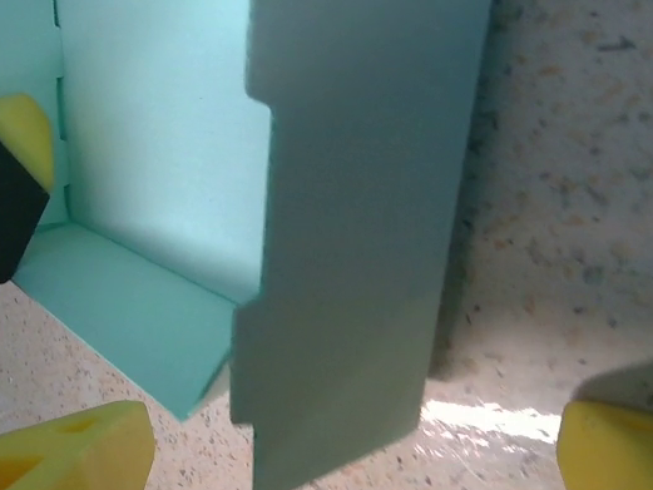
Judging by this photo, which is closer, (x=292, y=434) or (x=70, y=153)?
(x=292, y=434)

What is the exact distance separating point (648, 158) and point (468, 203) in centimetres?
3.2

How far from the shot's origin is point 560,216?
86 millimetres

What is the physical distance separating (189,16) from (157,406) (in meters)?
0.147

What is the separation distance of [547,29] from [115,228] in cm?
17.0

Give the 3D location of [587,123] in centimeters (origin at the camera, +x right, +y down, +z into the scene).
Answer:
(4.4, -2.1, 8.1)

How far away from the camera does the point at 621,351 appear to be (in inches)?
3.27

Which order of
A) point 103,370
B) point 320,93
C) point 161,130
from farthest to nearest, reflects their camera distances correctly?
1. point 103,370
2. point 161,130
3. point 320,93

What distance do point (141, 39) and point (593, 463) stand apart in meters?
0.171

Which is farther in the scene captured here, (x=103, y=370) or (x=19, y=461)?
(x=103, y=370)

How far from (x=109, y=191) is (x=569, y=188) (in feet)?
0.557

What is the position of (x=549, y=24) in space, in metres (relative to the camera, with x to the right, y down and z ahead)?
(0.039, -0.038, 0.083)

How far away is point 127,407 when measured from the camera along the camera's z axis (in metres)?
0.088

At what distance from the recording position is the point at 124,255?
0.189m

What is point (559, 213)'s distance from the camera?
0.087m

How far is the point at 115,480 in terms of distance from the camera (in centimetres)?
8.2

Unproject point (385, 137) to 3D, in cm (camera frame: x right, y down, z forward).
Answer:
(0.9, -1.7, 7.6)

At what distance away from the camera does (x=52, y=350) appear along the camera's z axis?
276mm

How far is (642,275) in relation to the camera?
7.9 centimetres

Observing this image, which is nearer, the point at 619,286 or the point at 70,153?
the point at 619,286

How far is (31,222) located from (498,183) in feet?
0.559

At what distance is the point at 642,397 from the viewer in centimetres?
8.2

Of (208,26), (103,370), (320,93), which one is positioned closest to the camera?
(320,93)
